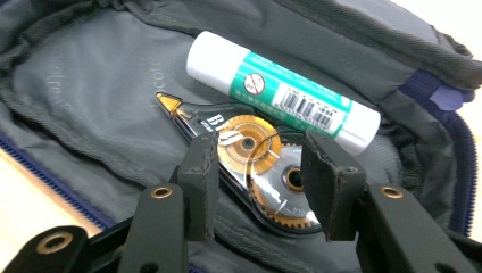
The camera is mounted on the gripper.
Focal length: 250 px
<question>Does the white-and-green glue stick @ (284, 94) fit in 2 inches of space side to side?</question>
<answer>yes</answer>
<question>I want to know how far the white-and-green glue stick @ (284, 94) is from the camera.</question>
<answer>11.5 centimeters</answer>
